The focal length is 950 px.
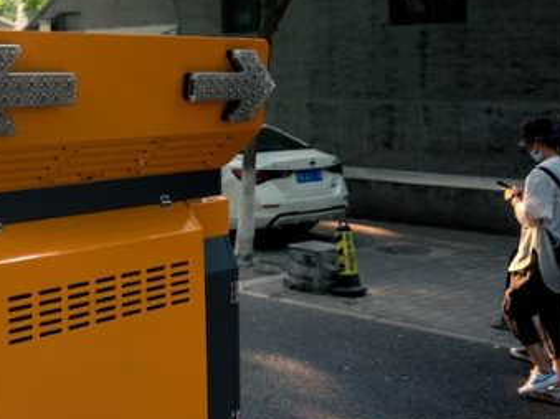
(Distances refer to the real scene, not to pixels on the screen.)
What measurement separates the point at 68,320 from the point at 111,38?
0.87m

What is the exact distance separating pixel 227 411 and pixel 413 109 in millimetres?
10926

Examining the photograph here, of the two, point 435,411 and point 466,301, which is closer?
point 435,411

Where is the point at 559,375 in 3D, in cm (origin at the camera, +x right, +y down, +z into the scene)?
(187, 110, 686)

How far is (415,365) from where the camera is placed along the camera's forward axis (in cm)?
761

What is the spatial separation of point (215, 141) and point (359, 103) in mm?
11437

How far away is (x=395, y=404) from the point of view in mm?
6701

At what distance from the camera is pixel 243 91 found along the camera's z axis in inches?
131

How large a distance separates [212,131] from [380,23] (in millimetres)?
11403

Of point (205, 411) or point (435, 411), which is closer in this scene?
point (205, 411)

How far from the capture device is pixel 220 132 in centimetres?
335

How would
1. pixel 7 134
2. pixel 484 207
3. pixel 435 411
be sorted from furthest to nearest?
pixel 484 207
pixel 435 411
pixel 7 134

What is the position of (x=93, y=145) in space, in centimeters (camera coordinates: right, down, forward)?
(-57, -19, 289)

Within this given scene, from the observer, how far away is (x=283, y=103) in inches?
610

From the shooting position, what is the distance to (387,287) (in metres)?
10.2

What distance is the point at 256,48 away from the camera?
3.50 meters

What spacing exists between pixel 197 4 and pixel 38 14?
24.0 feet

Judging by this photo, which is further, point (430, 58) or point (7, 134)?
point (430, 58)

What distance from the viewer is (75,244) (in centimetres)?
294

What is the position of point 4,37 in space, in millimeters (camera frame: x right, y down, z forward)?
(-745, -464, 2486)

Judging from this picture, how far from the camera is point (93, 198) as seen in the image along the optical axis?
3.06m

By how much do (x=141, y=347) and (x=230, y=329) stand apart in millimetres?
492

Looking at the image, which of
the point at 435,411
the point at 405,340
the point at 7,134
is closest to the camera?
the point at 7,134
